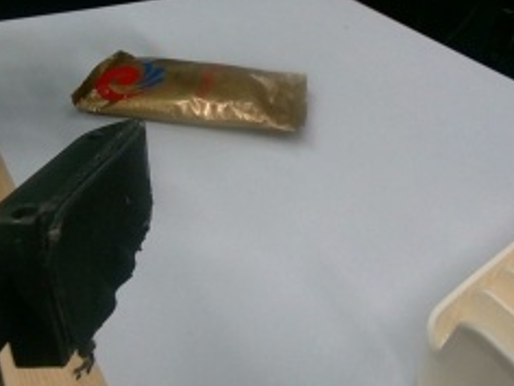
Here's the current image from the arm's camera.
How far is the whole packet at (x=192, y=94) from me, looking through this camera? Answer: About 0.403 m.
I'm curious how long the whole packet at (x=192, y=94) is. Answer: About 0.197 m.
